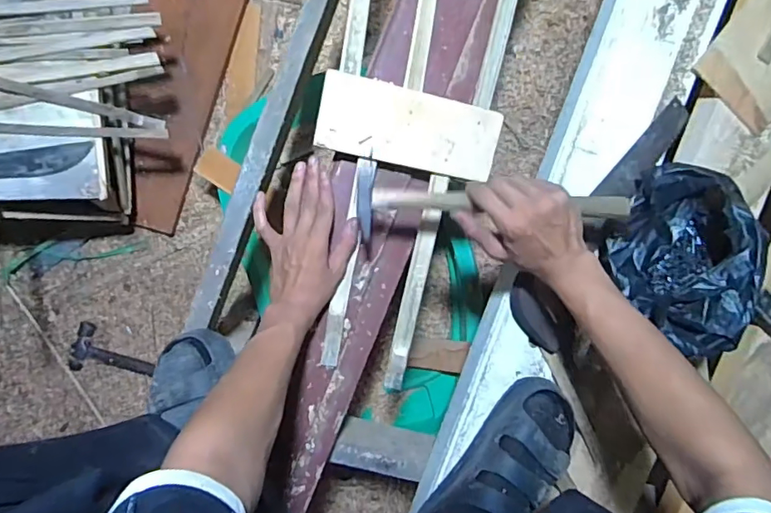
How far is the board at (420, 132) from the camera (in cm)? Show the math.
Edge pixels: (319, 105), (496, 146)
Actual size ≈ 20.4 cm
Size in the image = √((496 − 319)² + (146 − 105)²) = 182 px
Focal length ≈ 530 px
Distance = focal length × actual size ÷ size in the image = 530 × 20.4 ÷ 182 = 59.4 cm
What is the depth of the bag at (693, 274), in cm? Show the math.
Edge pixels: (633, 196), (753, 314)
Actual size ≈ 19.6 cm
Size in the image = √((753 − 633)² + (314 − 196)²) = 168 px
Distance = focal length × actual size ÷ size in the image = 530 × 19.6 ÷ 168 = 61.8 cm
